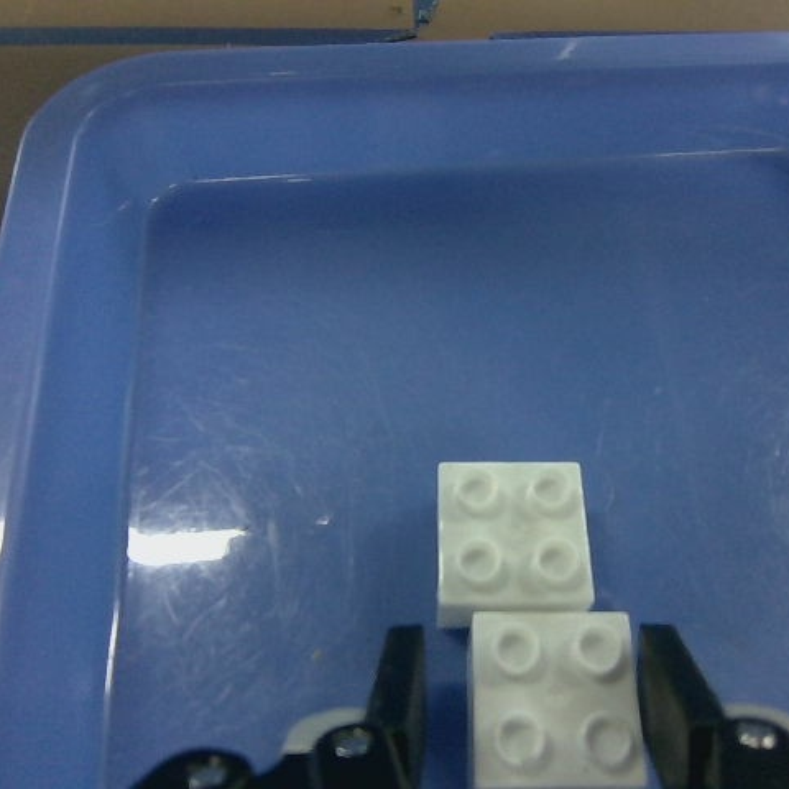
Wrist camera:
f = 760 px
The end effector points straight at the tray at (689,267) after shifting 5.2cm to the right and 9.0cm up.
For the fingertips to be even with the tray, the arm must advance 7.7cm.
